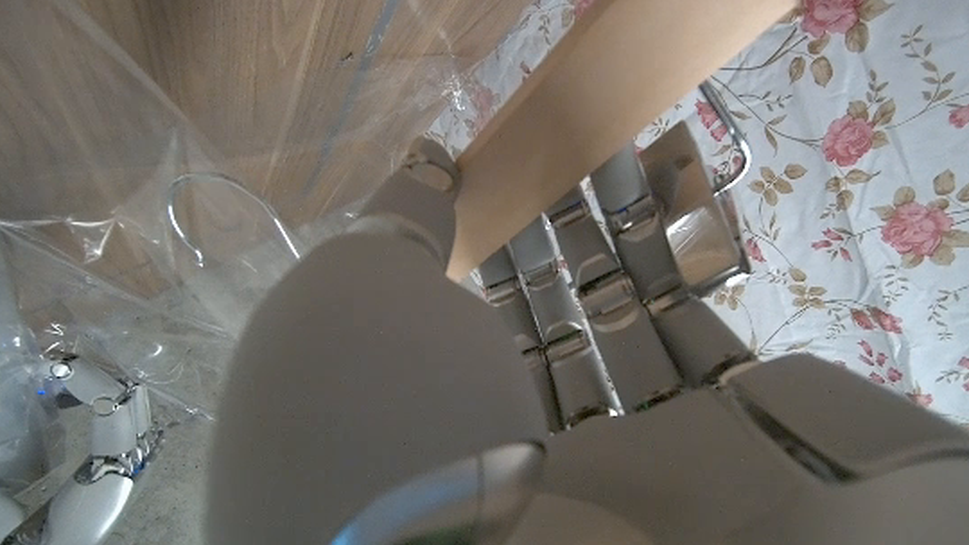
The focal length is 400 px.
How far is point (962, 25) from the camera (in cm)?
35.1
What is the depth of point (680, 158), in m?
0.12
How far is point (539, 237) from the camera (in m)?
0.14
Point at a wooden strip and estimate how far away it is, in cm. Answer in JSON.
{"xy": [657, 34], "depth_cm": 9.5}
